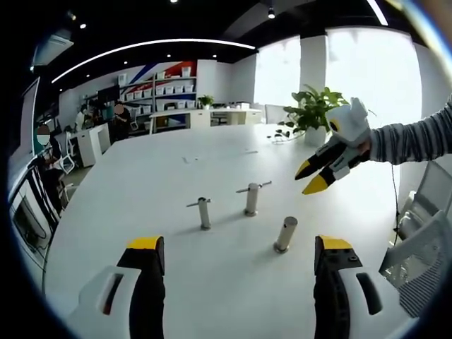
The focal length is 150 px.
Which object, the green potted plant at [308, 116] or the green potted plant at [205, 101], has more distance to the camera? the green potted plant at [205, 101]
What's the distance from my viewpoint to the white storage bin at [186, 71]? about 401.0 cm
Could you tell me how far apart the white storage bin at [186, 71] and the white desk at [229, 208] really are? about 537.2 cm
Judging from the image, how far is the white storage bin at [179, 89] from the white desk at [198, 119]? about 255.2 cm
